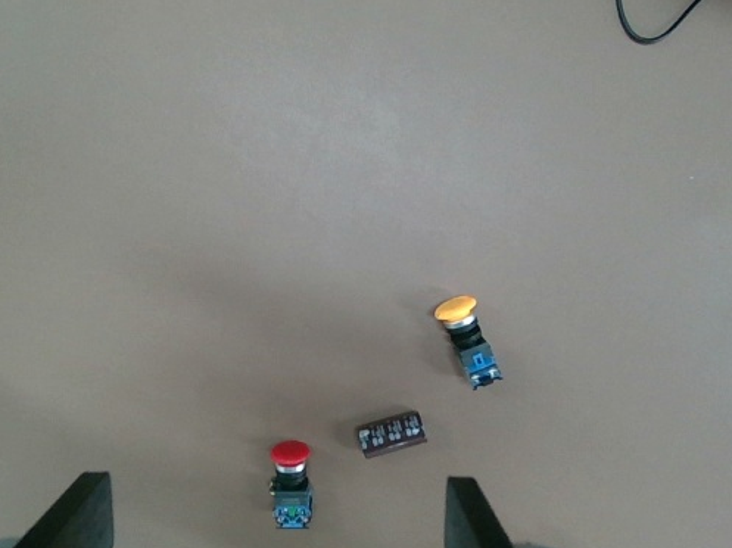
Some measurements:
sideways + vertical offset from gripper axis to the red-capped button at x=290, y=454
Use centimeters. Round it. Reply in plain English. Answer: Go 2cm to the left and 15cm down.
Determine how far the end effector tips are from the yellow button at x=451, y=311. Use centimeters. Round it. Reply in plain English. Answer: About 37cm straight-line.
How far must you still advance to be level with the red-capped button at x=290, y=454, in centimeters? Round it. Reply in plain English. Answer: 36cm.
